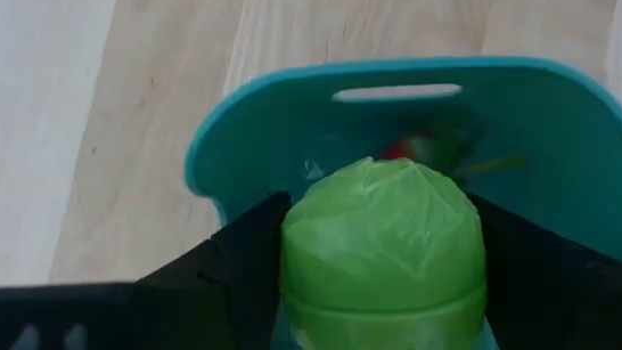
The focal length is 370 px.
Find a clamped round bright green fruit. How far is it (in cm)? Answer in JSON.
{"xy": [382, 238], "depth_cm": 7.2}
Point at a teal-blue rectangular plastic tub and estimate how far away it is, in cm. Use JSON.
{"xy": [263, 121], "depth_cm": 9.9}
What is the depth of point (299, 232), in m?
0.078
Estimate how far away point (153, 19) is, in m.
0.139
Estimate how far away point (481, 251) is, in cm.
8.1
